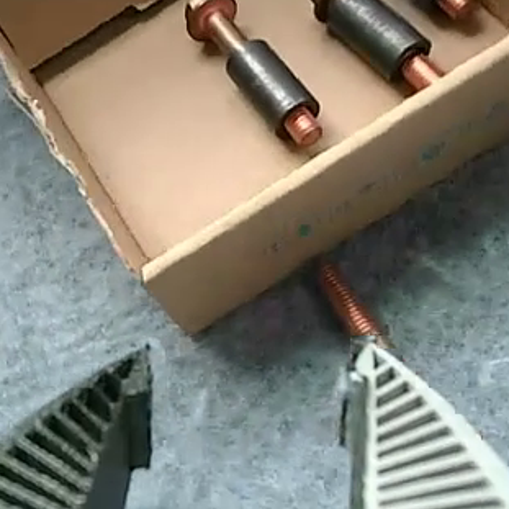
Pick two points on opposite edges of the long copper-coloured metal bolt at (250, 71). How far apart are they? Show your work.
Physical size ≈ 1.6 cm
Endpoints: (237, 84), (272, 52)
Size in pixels = √((272 - 237)² + (84 - 52)²) = 47 px
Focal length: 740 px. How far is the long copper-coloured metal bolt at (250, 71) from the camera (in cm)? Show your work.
Distance = focal length × physical size / size in pixels = 740 × 1.6 / 47 = 25.2 cm
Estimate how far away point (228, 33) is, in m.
0.266
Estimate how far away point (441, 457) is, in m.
0.100
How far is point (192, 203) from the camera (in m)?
0.257
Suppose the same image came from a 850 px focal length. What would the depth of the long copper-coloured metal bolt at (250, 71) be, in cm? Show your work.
Distance = focal length × physical size / size in pixels = 850 × 1.6 / 47 = 28.9 cm
